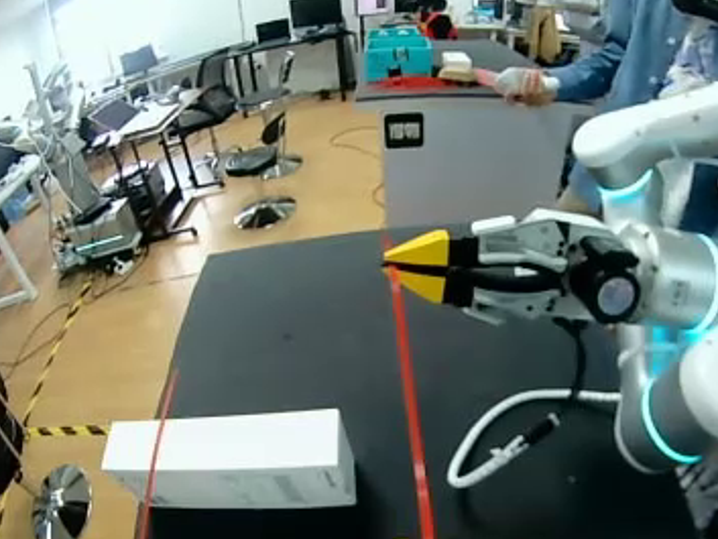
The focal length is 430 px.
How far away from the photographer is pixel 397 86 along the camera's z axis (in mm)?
1700

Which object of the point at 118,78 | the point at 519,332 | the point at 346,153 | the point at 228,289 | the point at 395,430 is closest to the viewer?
the point at 395,430

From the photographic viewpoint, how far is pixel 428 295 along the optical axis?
12.24 inches

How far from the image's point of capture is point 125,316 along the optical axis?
6.699 ft

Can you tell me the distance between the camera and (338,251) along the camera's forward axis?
80.6 cm

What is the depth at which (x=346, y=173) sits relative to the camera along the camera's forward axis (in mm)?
2948

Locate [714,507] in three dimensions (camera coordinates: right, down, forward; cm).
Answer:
(95.6, 60.6, 73.2)

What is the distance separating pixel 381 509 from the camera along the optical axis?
1.369 ft

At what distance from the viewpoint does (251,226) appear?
2.57 m

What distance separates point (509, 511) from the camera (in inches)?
15.42

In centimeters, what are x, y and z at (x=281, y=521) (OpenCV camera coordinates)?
(-9.8, 27.5, 42.0)

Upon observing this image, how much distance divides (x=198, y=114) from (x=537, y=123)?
7.182ft

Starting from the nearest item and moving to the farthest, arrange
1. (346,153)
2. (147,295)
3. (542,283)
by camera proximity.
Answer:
(542,283) < (147,295) < (346,153)

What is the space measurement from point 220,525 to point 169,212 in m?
2.73

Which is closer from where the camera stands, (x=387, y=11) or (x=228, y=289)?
(x=228, y=289)

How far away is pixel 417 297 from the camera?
0.68 metres

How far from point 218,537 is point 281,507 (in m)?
0.09

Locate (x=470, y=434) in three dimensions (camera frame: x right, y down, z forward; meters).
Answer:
(0.129, 0.192, 0.465)

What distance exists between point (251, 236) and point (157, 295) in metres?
0.64

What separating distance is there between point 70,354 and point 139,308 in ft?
1.55

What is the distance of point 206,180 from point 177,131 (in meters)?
0.53

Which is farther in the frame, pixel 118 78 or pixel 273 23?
pixel 118 78

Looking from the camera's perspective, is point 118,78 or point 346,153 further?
point 118,78
